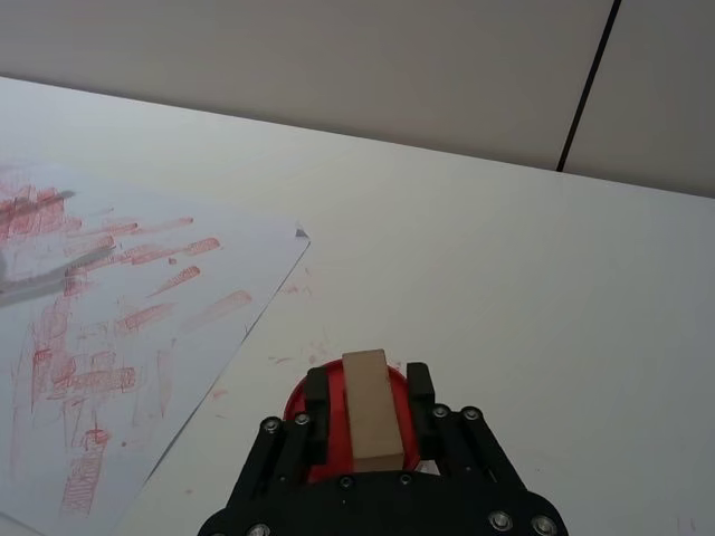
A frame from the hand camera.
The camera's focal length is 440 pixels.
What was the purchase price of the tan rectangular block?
The price of the block cannot be determined from the photo.

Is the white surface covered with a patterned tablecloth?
No, it is not.

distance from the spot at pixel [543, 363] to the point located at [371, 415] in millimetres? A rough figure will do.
132

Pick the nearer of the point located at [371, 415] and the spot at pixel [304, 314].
point located at [371, 415]

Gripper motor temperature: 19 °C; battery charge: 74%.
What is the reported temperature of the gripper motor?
19 °C

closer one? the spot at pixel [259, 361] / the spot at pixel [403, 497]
spot at pixel [403, 497]

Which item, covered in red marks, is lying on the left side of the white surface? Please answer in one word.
Paper

